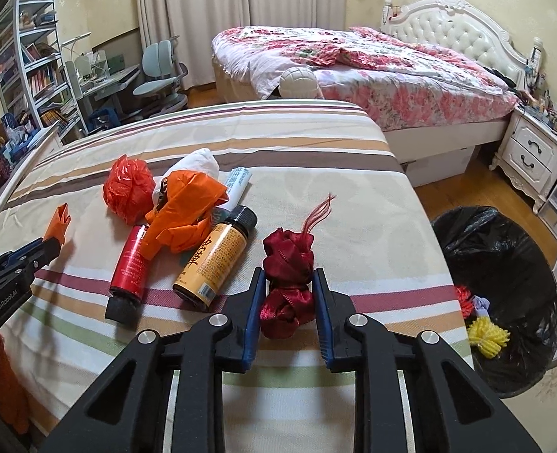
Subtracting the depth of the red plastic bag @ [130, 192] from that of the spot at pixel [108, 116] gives 49.7 inches.
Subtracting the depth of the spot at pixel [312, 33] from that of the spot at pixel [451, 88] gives -35.3 inches.
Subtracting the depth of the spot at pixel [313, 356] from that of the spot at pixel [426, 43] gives 52.9 inches.
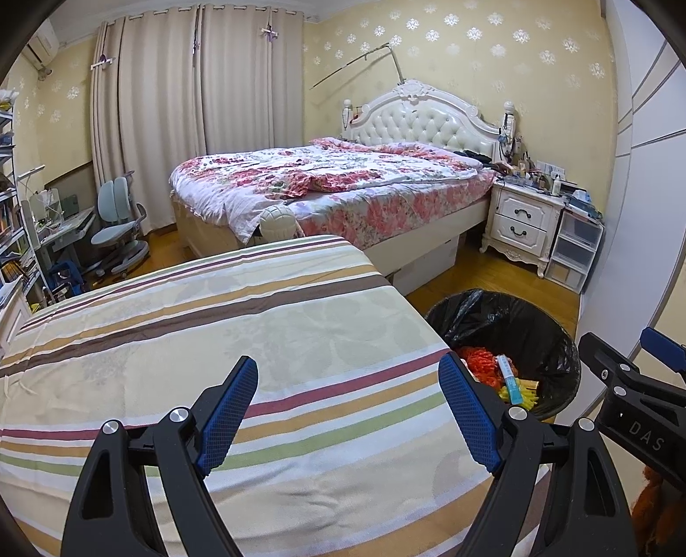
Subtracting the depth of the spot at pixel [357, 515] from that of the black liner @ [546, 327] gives 10.0 inches.
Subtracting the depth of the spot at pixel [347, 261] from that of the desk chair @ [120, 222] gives 54.4 inches.
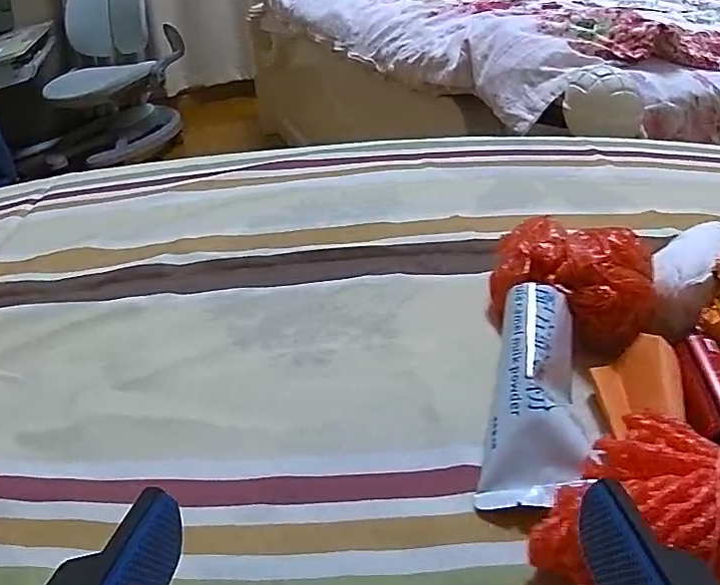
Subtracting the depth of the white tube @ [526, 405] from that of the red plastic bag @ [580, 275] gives 1.6 inches.
